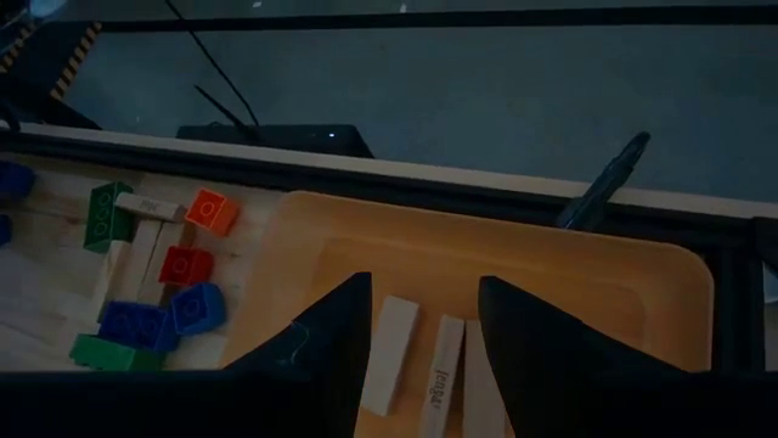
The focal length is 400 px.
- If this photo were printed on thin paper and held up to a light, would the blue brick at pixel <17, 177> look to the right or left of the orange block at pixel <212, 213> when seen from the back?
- Right
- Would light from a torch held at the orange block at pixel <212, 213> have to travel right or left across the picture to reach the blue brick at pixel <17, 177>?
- Left
